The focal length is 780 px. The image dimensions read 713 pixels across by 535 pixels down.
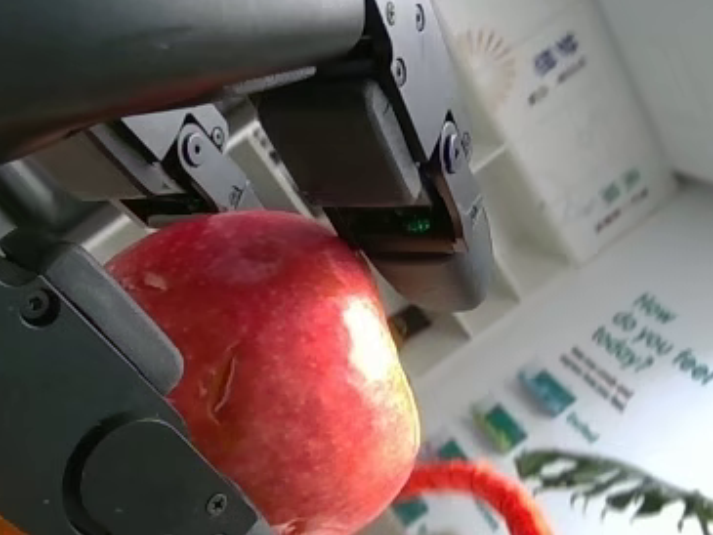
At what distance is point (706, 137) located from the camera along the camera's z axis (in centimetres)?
367.3

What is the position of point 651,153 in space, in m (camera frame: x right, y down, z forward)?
(1.540, -0.598, 4.018)

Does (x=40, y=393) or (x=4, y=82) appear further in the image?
(x=40, y=393)

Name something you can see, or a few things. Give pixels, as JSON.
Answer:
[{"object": "apple", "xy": [280, 373]}]

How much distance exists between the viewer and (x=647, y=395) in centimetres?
324.5

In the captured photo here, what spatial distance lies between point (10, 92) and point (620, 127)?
163.69 inches

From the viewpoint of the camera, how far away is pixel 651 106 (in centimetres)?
387.8

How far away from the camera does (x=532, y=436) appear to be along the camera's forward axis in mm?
3425

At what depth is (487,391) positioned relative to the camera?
3748 mm

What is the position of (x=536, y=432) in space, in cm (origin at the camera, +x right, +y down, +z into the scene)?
(79.2, 72.8, 342.1)

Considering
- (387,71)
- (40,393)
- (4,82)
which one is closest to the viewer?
(4,82)

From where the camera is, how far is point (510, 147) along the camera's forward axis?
3.800 meters

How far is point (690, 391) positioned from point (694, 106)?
1.354 m

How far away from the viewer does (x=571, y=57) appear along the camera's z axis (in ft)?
12.297

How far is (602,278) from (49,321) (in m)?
4.026

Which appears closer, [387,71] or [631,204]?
[387,71]

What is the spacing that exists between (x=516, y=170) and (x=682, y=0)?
3.601ft

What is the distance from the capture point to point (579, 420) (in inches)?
131.55
